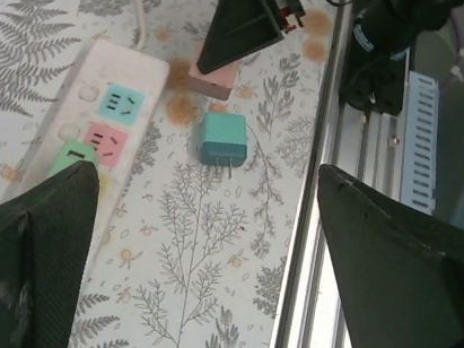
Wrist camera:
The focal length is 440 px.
1. If the white plastic power strip at pixel column 107, row 106 slid a bit leftward in the camera's view, would the room between it and the gripper become smaller or larger?
larger
2. If a visual-servo error is the teal cube-shaped plug at pixel column 222, row 129's pixel position minus the white plastic power strip at pixel column 107, row 106's, does the x part of that error point right or left?
right
